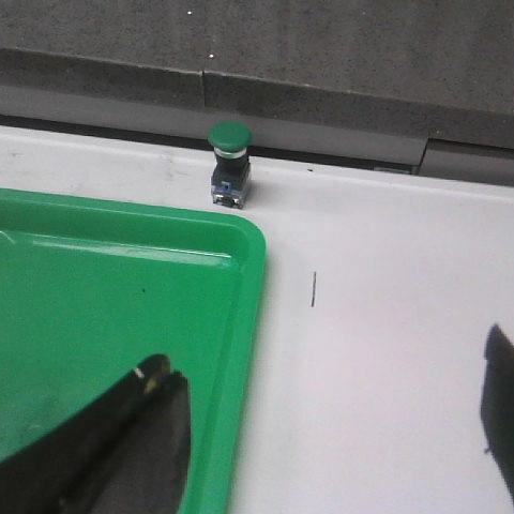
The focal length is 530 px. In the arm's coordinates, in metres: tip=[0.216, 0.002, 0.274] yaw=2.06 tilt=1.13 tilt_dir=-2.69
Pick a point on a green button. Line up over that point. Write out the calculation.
Green button: pixel (230, 136)
Going straight down, the gripper lands: below the picture
Gap right in the picture ~ -0.071 m
Gap up in the picture ~ 0.335 m
Picture right, in the arm's axes = (cos(yaw), sin(yaw)) = (cos(2.06), sin(2.06)) = (-0.470, 0.883)
Picture up, in the arm's axes = (-sin(yaw), cos(yaw)) = (-0.883, -0.470)
Move = gap right * picture right + gap up * picture up = -0.071 * (-0.470, 0.883) + 0.335 * (-0.883, -0.470) = (-0.262, -0.220) m
Target = tip + move = (0.216, 0.002) + (-0.262, -0.220) = (-0.046, -0.218) m
Length of the move = sqrt((-0.262)**2 + (-0.220)**2) = 0.342 m
Lined up already (within 0.02 m)? 0.342 >= 0.02, so no
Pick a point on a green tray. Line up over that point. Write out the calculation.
Green tray: pixel (96, 284)
Going straight down, the gripper lands: below the picture
Gap right in the picture ~ -0.169 m
Gap up in the picture ~ 0.220 m
Picture right, in the arm's axes = (cos(yaw), sin(yaw)) = (cos(2.06), sin(2.06)) = (-0.470, 0.883)
Picture up, in the arm's axes = (-sin(yaw), cos(yaw)) = (-0.883, -0.470)
Move = gap right * picture right + gap up * picture up = -0.169 * (-0.470, 0.883) + 0.220 * (-0.883, -0.470) = (-0.115, -0.253) m
Target = tip + move = (0.216, 0.002) + (-0.115, -0.253) = (0.101, -0.251) m
Length of the move = sqrt((-0.115)**2 + (-0.253)**2) = 0.278 m
Lined up already (within 0.02 m)? 0.278 >= 0.02, so no
